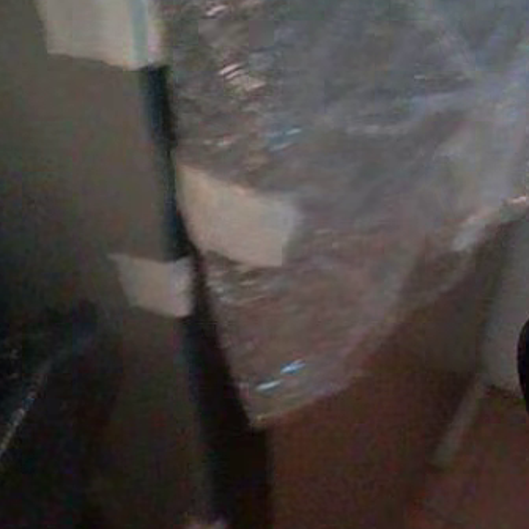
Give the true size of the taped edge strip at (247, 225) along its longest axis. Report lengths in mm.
53

